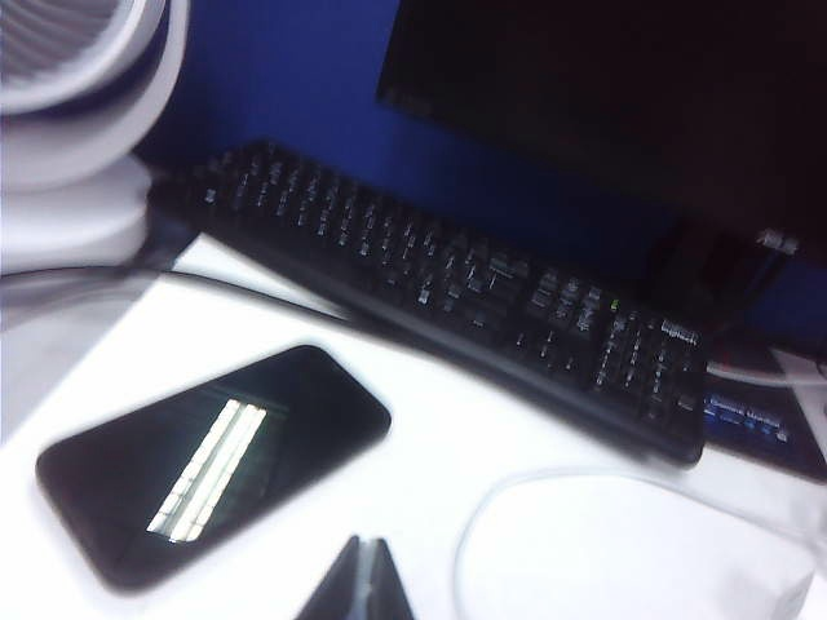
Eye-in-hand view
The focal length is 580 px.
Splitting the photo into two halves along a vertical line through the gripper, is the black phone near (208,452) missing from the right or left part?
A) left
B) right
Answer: B) right
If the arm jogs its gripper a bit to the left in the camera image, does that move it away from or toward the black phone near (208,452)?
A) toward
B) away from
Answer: A) toward
